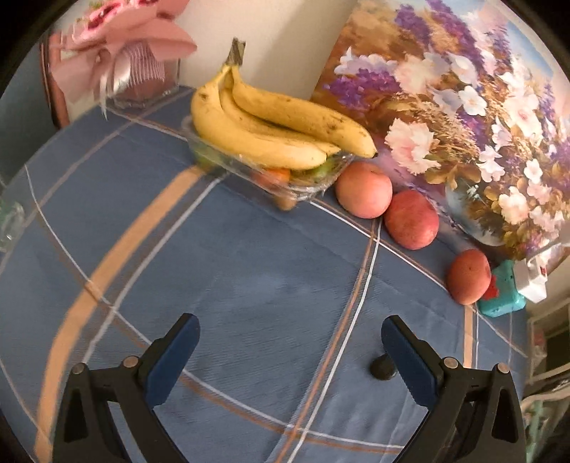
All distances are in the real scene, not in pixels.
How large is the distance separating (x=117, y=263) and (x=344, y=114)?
31.8 centimetres

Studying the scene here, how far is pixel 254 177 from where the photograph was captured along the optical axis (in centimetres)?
20.2

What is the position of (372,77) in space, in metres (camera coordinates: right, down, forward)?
(0.104, -0.215, 0.194)

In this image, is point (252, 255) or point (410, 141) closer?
point (252, 255)

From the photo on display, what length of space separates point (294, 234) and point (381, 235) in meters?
0.119

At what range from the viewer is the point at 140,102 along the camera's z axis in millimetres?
277

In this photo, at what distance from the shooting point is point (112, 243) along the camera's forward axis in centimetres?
17.1

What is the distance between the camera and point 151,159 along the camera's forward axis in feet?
0.759

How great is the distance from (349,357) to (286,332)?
6.6cm

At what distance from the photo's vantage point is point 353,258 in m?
0.235

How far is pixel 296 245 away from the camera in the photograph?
225 mm

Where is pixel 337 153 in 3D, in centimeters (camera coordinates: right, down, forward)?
(5.8, -11.4, 23.7)

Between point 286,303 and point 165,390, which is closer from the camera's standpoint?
point 165,390

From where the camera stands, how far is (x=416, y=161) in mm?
246

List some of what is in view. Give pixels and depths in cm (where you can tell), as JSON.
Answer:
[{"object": "pink bouquet", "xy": [121, 44]}, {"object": "small dark fruit", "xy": [383, 367], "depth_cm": 17.2}]

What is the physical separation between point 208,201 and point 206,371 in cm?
16.9

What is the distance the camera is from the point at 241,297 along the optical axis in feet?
0.611

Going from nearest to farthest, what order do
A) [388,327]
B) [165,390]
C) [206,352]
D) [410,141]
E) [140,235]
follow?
[165,390]
[388,327]
[206,352]
[140,235]
[410,141]
